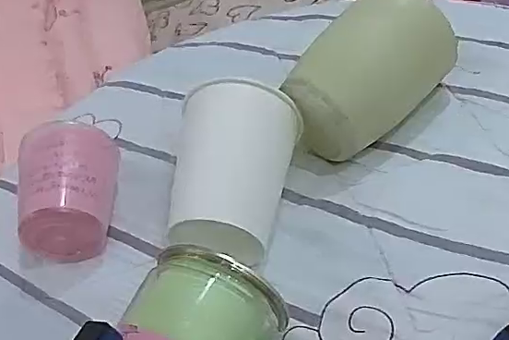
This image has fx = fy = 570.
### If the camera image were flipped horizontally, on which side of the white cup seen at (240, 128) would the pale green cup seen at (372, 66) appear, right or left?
left

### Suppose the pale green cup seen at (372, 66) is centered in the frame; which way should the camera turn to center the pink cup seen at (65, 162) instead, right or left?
left

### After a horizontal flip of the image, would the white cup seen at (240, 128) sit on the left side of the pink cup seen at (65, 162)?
yes

